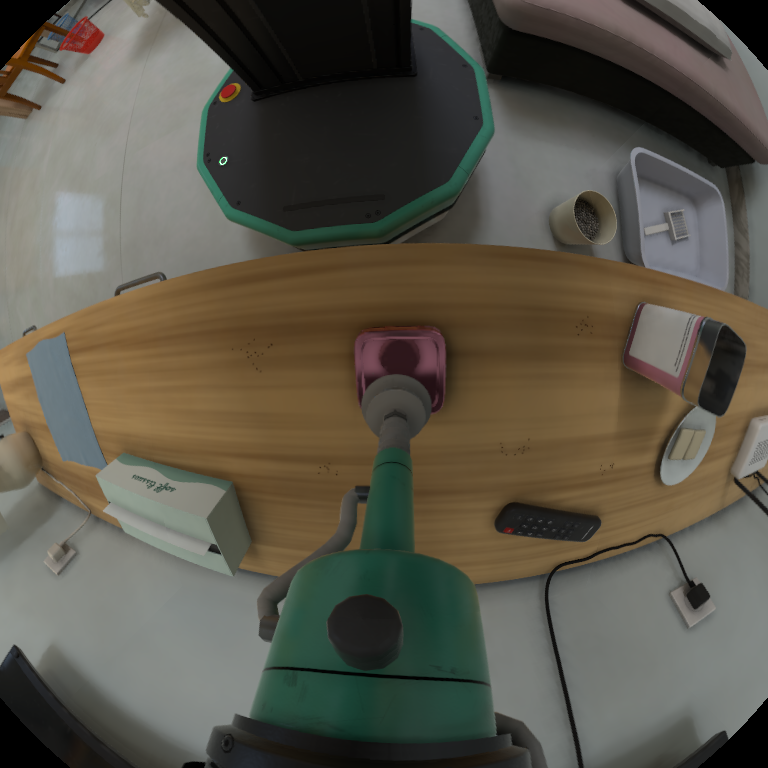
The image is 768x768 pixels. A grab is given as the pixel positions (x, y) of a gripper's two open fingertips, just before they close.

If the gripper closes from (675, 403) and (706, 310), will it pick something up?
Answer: Yes

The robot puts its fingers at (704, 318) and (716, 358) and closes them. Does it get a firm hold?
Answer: No

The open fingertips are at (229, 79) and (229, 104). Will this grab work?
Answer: Yes

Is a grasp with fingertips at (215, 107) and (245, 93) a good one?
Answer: No

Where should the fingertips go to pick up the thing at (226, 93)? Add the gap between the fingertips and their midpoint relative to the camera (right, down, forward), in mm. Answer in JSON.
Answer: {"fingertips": [[215, 100], [244, 85]], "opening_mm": 66, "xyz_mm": [-291, -549, 314]}

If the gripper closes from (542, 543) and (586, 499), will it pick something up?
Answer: Yes

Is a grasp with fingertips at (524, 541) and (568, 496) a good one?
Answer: Yes

